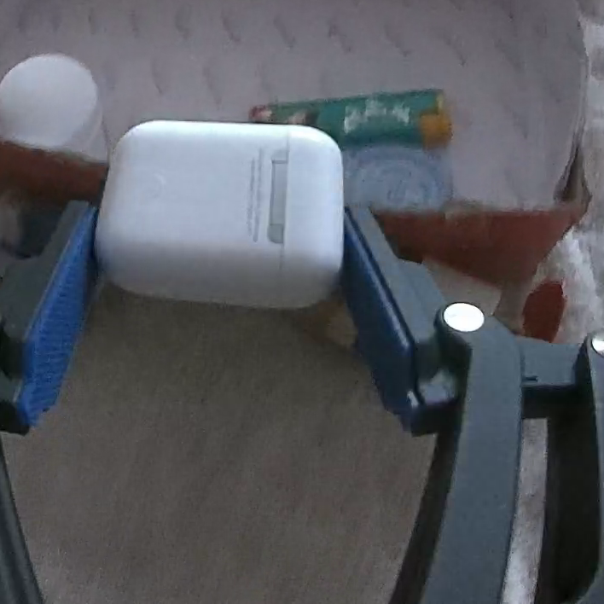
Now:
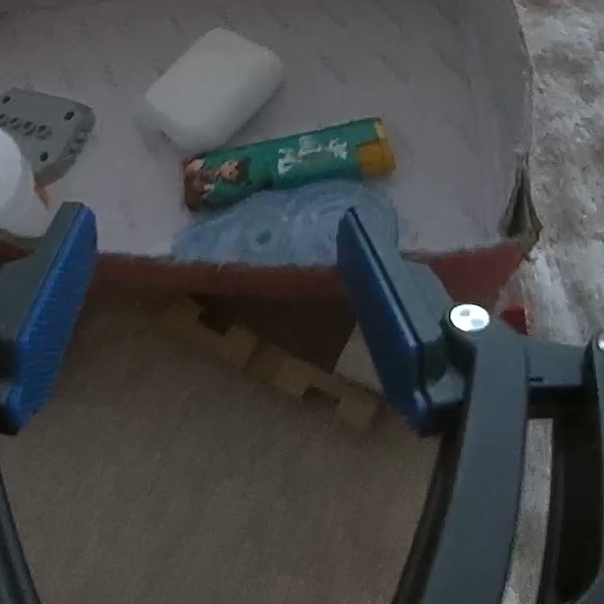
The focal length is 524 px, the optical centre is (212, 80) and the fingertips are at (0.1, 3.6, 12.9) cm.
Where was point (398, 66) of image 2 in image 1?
[458, 48]
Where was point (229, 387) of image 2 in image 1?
[277, 333]
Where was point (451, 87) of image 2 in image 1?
[505, 73]
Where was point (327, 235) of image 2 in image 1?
[388, 191]
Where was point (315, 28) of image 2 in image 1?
[382, 4]
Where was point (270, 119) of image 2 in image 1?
[336, 80]
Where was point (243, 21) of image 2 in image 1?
out of view
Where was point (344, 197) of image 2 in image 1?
[404, 160]
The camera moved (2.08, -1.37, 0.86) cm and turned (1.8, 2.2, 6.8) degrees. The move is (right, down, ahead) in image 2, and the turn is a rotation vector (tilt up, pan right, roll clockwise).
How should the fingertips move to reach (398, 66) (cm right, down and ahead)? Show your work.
Match in image 1: (458, 48)
Lens distortion: too large to triangulate
Depth by eye ≈ 21.4 cm
Right of the camera ≈ 8.0 cm
Down from the camera ≈ -0.6 cm
Offset = (right, down, depth) - fingertips = (8.0, -0.6, 21.4) - (0.1, 3.6, 12.9) = (7.9, -4.2, 8.5) cm
Between the fingers? no
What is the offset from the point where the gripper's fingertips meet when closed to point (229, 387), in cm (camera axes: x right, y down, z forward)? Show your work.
Match in image 1: (277, 333)
Lens distortion: too large to triangulate
Depth by eye ≈ 15.1 cm
Right of the camera ≈ 0.5 cm
Down from the camera ≈ 10.1 cm
Offset = (right, down, depth) - fingertips = (0.5, 10.1, 15.1) - (0.1, 3.6, 12.9) = (0.4, 6.5, 2.2) cm
Between the fingers? no
